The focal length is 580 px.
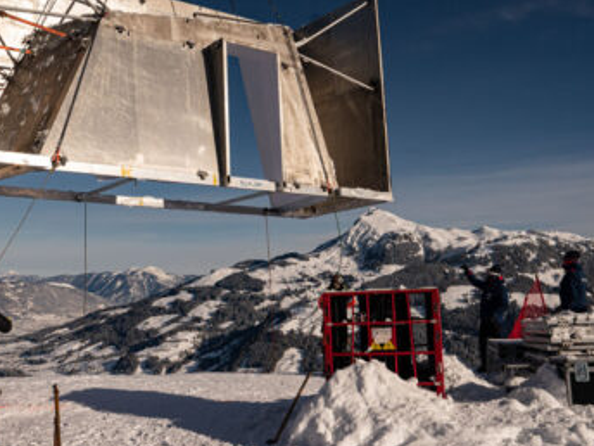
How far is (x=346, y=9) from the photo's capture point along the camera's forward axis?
918cm

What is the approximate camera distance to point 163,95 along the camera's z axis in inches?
279

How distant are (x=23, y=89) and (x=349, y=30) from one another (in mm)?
5045

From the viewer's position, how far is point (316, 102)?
9307mm

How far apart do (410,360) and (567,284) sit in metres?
3.55

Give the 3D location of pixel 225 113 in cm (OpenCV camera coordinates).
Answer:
(-92, -141, 736)

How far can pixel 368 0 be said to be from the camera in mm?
8984

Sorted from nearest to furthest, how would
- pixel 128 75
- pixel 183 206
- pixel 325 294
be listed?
pixel 128 75, pixel 183 206, pixel 325 294

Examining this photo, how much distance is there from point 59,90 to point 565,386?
7944 mm

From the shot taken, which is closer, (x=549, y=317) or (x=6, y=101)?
(x=6, y=101)

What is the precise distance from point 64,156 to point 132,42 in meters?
1.95

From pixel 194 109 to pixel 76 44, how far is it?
166 cm

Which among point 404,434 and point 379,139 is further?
point 379,139

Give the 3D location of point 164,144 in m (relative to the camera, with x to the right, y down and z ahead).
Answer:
(-1.61, -0.96, 6.91)

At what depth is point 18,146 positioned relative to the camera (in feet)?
21.5

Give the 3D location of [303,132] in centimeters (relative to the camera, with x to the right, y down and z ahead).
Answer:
(7, -135, 865)

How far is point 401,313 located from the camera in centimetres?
1020

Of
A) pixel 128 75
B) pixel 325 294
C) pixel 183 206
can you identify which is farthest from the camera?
pixel 325 294

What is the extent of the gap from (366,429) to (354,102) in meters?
4.68

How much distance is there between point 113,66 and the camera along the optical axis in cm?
676

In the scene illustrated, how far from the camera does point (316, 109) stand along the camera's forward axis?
30.5ft

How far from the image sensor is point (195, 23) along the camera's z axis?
782 cm
